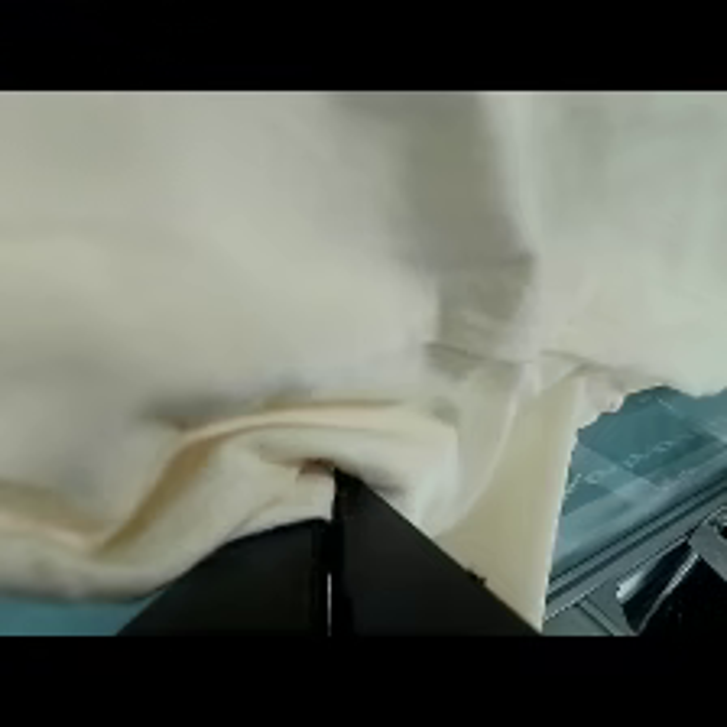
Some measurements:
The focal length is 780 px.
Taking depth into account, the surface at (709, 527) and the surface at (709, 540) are 0.014m apart.
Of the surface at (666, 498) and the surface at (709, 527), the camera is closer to the surface at (666, 498).
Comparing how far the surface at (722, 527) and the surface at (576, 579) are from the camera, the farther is the surface at (722, 527).
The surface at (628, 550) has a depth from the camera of 0.422m.
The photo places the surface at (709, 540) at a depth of 0.503m.
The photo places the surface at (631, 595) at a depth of 0.483m.
